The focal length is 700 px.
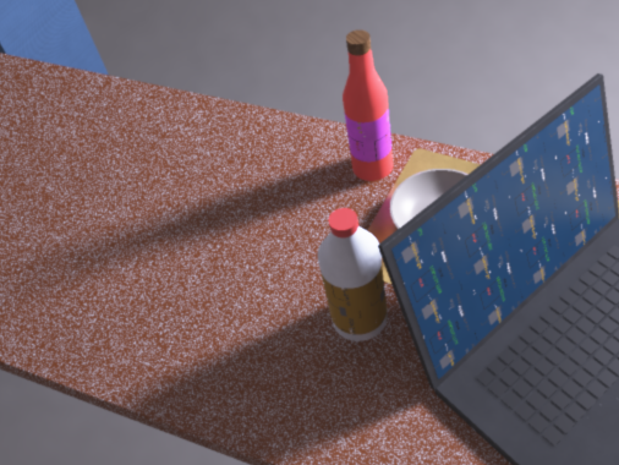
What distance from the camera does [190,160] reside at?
1.100m

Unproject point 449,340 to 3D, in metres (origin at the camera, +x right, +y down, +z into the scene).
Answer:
(0.156, 0.120, 0.773)

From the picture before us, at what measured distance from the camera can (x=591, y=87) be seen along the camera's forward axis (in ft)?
2.534

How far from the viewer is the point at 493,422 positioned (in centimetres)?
75.3

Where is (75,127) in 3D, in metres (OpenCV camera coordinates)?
(-0.387, -0.174, 1.190)

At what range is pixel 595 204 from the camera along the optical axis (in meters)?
0.852

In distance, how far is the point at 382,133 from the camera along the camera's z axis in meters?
0.954

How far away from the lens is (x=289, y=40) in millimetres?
2858

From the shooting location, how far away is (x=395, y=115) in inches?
97.88

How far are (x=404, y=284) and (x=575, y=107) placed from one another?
289 millimetres

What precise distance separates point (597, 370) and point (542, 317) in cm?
8.7

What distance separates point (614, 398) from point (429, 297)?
9.27 inches

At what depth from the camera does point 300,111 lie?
2.571 metres

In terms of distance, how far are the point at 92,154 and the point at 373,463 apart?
2.216ft
